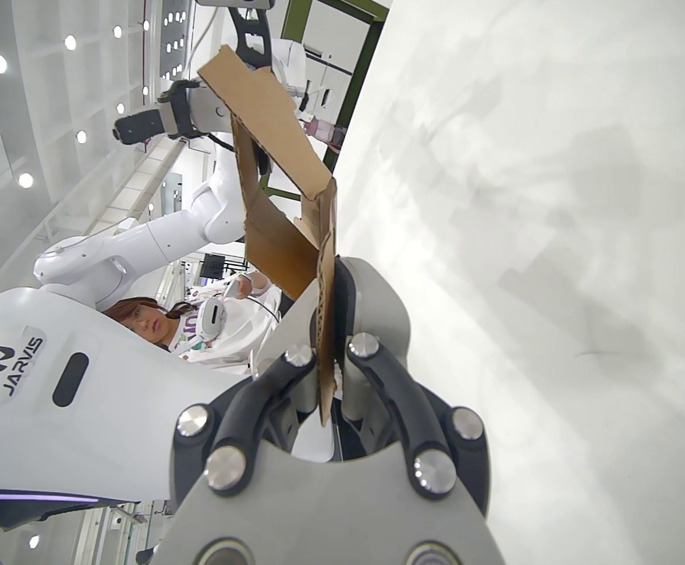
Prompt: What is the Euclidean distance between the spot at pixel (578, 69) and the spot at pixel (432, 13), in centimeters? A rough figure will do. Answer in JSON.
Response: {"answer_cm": 29}

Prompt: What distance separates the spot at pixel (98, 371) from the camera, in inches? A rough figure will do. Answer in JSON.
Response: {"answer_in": 14}

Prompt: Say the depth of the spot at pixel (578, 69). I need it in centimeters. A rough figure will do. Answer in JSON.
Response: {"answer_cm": 18}

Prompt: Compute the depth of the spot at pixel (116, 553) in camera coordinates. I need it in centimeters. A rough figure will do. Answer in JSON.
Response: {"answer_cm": 366}

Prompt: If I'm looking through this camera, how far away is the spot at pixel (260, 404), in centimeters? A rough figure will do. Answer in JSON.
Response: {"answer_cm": 7}

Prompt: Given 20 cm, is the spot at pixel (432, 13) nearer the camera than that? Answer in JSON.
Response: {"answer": false}

